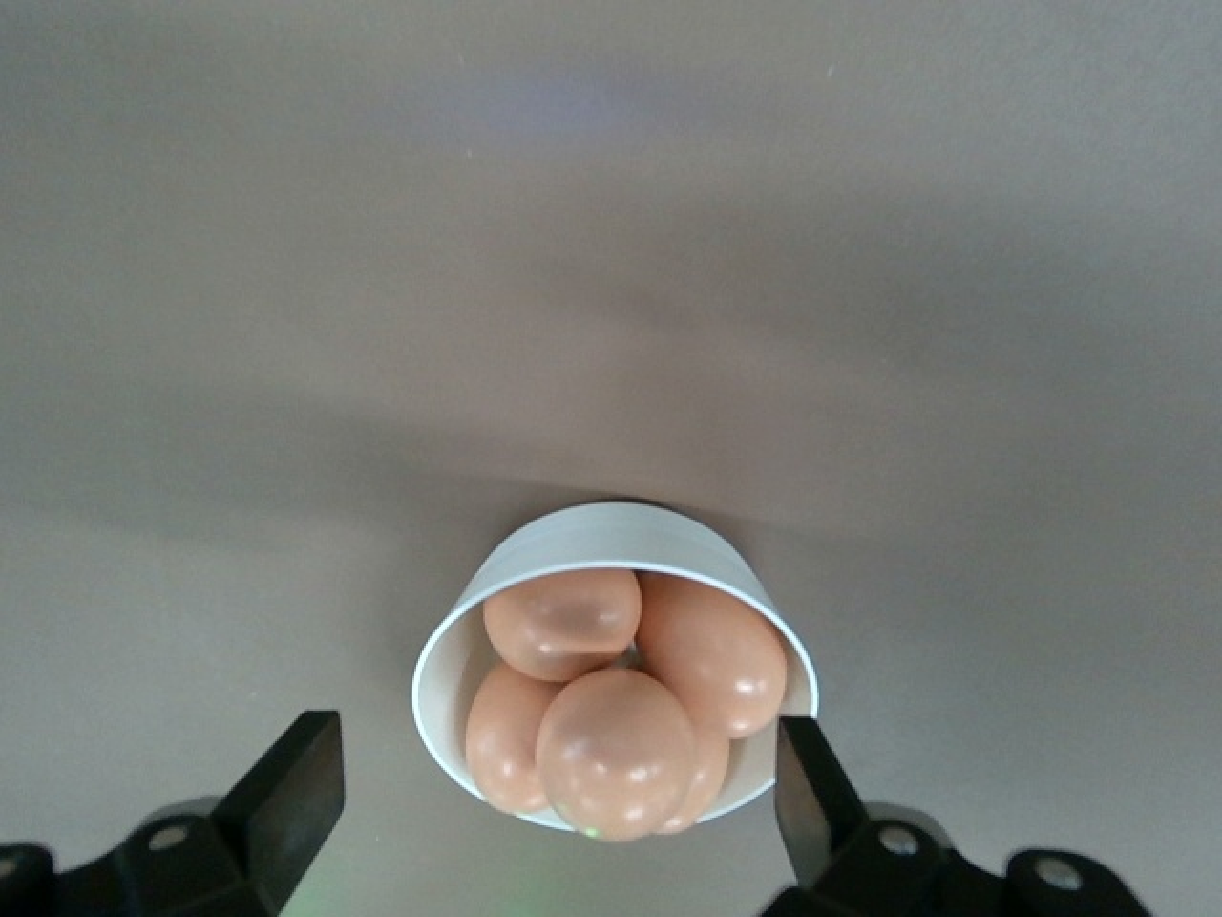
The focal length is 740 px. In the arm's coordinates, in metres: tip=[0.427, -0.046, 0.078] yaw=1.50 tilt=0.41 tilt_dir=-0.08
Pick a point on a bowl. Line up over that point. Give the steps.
Bowl: pixel (571, 545)
Going straight down, the gripper lands at: (573, 617)
Error right in the picture ≈ 0.000 m
Error up in the picture ≈ 0.014 m
Picture right, in the arm's axes = (cos(yaw), sin(yaw)) = (cos(1.50), sin(1.50)) = (0.071, 0.997)
Picture up, in the arm's axes = (-sin(yaw), cos(yaw)) = (-0.997, 0.071)
Move = error right × picture right + error up × picture up = 0.000 × (0.071, 0.997) + 0.014 × (-0.997, 0.071) = (-0.014, 0.001) m
New position = tip + move = (0.427, -0.046) + (-0.014, 0.001) = (0.413, -0.045) m
Length of the move = √((-0.014)² + 0.001²) = 0.014 m
Lined up before the move (within 0.02 m)? 0.014 < 0.02, so yes
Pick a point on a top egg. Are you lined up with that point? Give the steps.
Top egg: pixel (615, 749)
Going straight down, the gripper lands at: (573, 617)
Error right in the picture ≈ 0.010 m
Error up in the picture ≈ -0.019 m
Picture right, in the arm's axes = (cos(yaw), sin(yaw)) = (cos(1.50), sin(1.50)) = (0.071, 0.997)
Picture up, in the arm's axes = (-sin(yaw), cos(yaw)) = (-0.997, 0.071)
Move = error right × picture right + error up × picture up = 0.010 × (0.071, 0.997) + (-0.019) × (-0.997, 0.071) = (0.020, 0.009) m
New position = tip + move = (0.427, -0.046) + (0.020, 0.009) = (0.447, -0.037) m
Length of the move = √(0.020² + 0.009²) = 0.022 m
Lined up (within 0.02 m)? 0.022 ≥ 0.02, so no
